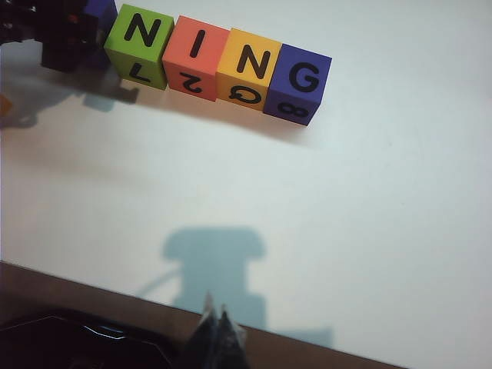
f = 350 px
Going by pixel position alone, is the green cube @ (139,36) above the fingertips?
Yep
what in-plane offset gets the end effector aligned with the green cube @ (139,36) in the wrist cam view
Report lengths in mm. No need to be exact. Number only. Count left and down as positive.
+100, -27
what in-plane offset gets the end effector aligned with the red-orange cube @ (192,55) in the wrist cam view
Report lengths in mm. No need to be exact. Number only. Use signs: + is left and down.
+51, -12
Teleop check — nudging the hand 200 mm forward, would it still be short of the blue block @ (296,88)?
Yep
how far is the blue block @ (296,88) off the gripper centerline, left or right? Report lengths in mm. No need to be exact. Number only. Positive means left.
-47
